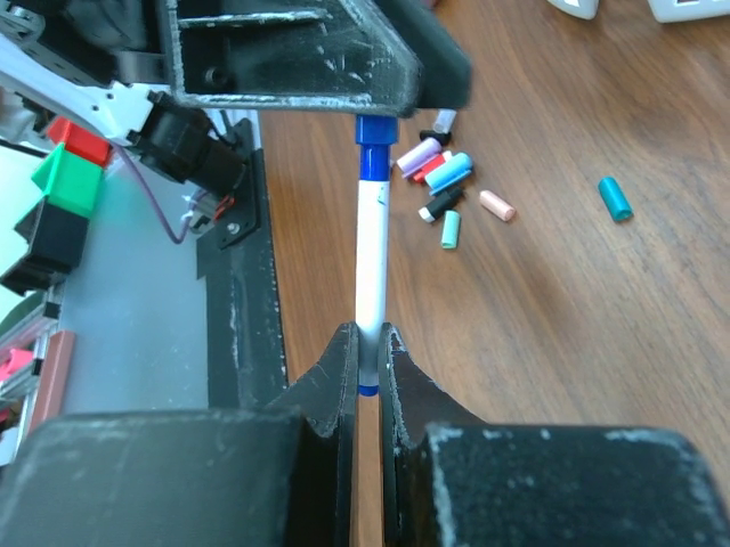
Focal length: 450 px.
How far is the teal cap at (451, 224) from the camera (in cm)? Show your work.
Real span ≈ 3.3 cm
Endpoints: (448, 249), (453, 211)
Span in pixels = √((453 − 448)² + (249 − 211)²) = 38 px
Depth = focal length × real span ÷ span in pixels = 450 × 3.3 ÷ 38 = 39.1 cm
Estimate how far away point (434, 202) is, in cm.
39.2
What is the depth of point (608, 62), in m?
0.353
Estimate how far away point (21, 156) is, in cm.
159.8
